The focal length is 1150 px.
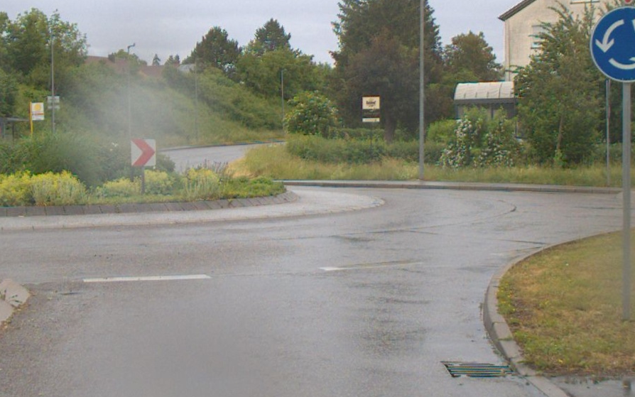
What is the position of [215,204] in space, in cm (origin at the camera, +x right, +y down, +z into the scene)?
(-201, 11, 2250)

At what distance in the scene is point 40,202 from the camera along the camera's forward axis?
2098 centimetres

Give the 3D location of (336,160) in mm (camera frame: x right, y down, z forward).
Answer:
(749, -1479, 46967)

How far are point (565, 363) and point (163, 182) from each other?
1606cm

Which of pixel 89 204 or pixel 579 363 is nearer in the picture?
pixel 579 363

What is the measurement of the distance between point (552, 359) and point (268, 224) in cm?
1098

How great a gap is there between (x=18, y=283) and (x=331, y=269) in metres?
3.90

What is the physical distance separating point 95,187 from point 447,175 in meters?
19.0

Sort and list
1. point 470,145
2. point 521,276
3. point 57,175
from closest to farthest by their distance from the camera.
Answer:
1. point 521,276
2. point 57,175
3. point 470,145

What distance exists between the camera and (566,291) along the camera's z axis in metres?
11.1

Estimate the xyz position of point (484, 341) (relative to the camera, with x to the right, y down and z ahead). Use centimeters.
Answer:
(134, 111, 947)

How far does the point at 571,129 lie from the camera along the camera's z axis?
42.6 m

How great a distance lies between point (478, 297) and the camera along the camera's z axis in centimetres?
1167

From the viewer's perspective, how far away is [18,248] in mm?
15471

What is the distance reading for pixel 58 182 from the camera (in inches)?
866

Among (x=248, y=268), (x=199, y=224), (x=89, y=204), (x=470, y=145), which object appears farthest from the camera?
(x=470, y=145)

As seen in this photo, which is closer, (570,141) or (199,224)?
(199,224)

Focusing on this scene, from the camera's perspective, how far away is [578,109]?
1573 inches

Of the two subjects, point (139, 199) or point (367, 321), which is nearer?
point (367, 321)

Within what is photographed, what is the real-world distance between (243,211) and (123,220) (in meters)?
3.36

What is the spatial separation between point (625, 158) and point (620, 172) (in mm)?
2224

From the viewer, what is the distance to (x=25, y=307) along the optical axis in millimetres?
10466

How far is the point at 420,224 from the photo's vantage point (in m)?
19.6
